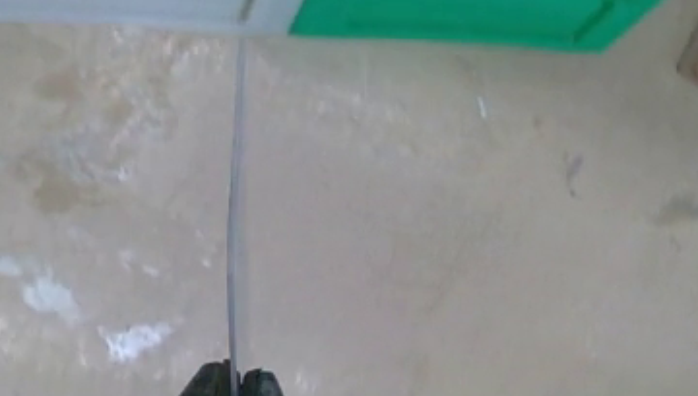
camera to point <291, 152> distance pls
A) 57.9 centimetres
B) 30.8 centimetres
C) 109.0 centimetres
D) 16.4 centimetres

B) 30.8 centimetres

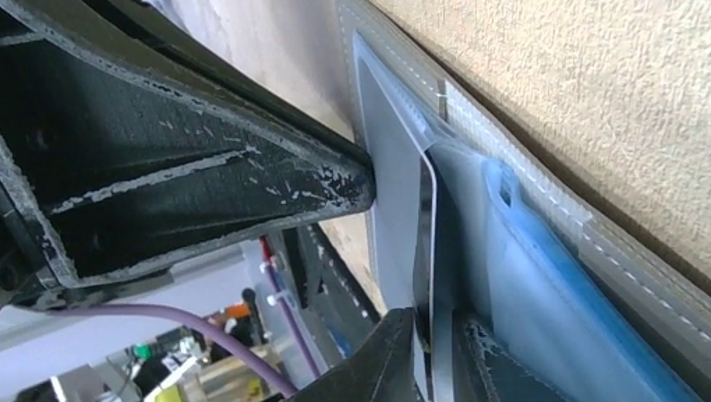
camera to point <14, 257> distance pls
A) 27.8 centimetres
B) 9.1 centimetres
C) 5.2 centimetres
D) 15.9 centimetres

D) 15.9 centimetres

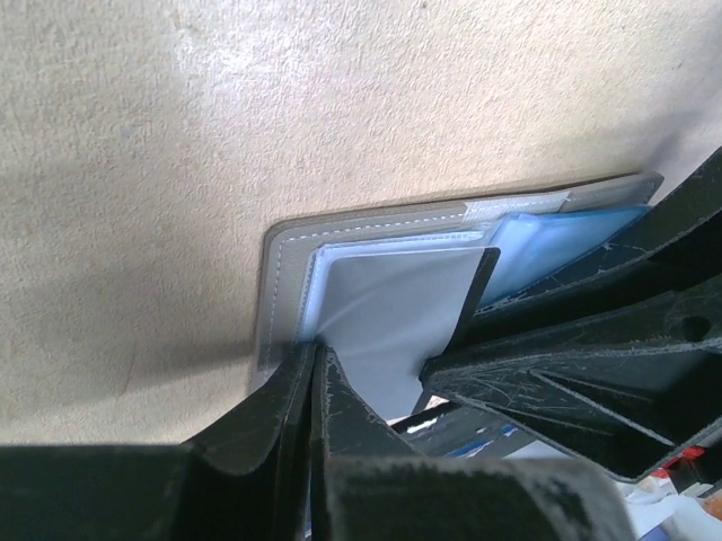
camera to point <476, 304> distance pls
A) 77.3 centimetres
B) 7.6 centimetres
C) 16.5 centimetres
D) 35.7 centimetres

C) 16.5 centimetres

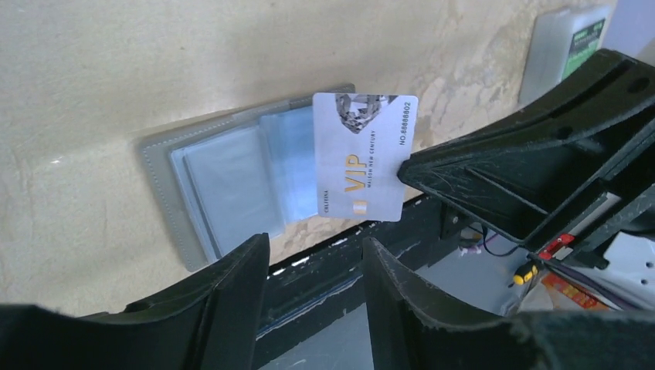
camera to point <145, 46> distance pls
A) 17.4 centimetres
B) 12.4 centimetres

A) 17.4 centimetres

